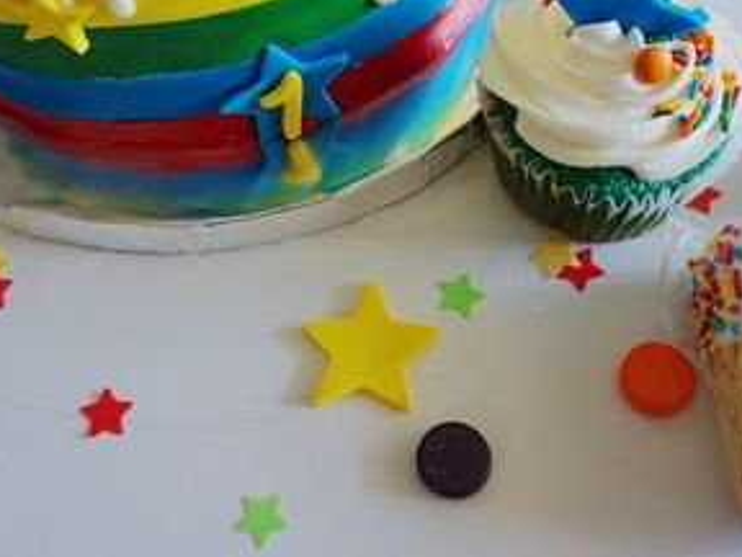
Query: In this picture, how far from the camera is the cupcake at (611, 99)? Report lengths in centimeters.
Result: 52.0
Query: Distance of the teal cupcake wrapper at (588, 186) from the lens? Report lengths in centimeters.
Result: 53.1
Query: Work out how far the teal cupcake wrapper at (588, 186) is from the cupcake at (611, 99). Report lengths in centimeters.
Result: 2.7
